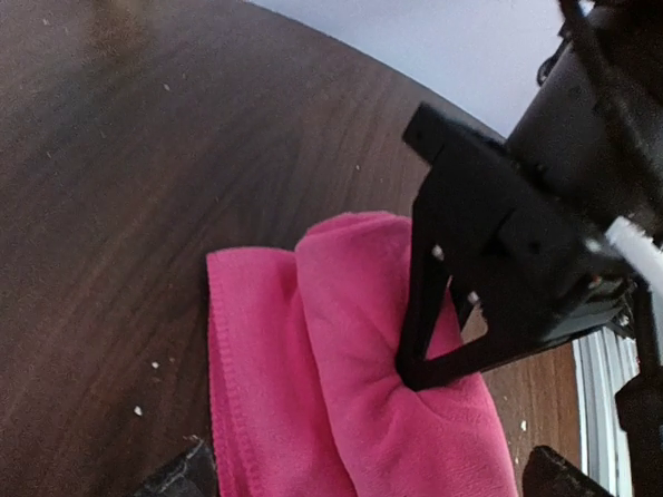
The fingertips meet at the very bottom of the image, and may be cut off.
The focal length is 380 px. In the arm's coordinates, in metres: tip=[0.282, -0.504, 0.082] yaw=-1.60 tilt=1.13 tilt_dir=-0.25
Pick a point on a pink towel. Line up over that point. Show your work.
Pink towel: pixel (328, 448)
Spot straight below the gripper: (314, 487)
Error right in the image: about 0.005 m
Error up in the image: about 0.016 m
Image right, in the arm's axes = (cos(yaw), sin(yaw)) = (cos(-1.60), sin(-1.60)) = (-0.029, -1.000)
Image up, in the arm's axes = (-sin(yaw), cos(yaw)) = (1.000, -0.029)
Move = error right * image right + error up * image up = 0.005 * (-0.029, -1.000) + 0.016 * (1.000, -0.029) = (0.016, -0.005) m
Goal = tip + move = (0.282, -0.504) + (0.016, -0.005) = (0.298, -0.509) m
Distance to move = sqrt(0.016^2 + (-0.005)^2) = 0.017 m
Already lined up (within 0.02 m)? 0.017 < 0.02, so yes
